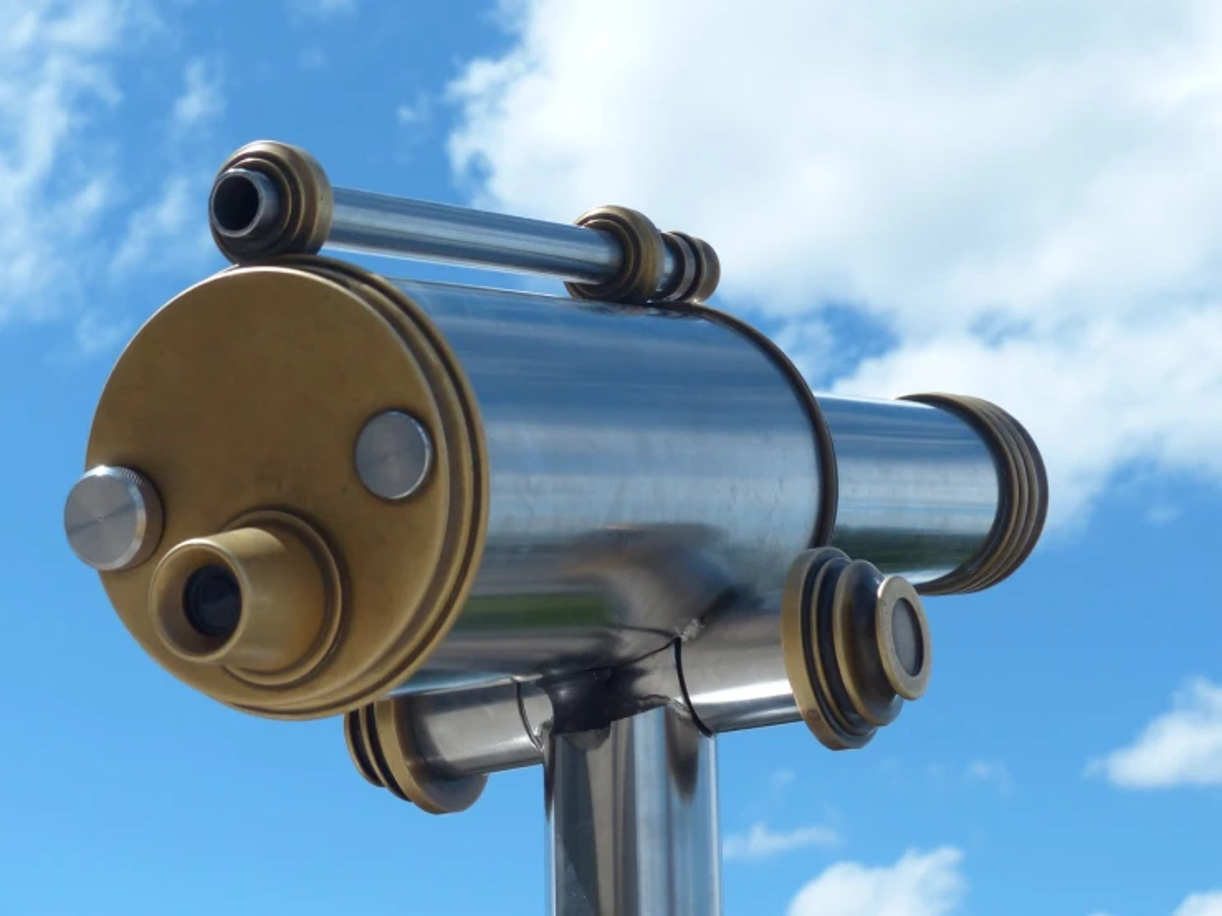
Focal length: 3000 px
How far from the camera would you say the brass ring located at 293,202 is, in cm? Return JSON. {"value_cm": 124.8}
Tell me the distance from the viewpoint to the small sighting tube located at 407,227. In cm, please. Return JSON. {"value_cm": 130.0}
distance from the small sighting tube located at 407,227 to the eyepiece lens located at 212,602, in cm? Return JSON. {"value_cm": 21.1}
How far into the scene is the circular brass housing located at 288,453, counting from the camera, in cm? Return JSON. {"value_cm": 119.8}
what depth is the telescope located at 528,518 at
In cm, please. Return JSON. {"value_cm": 120.0}
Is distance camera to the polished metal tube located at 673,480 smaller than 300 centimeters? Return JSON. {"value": true}
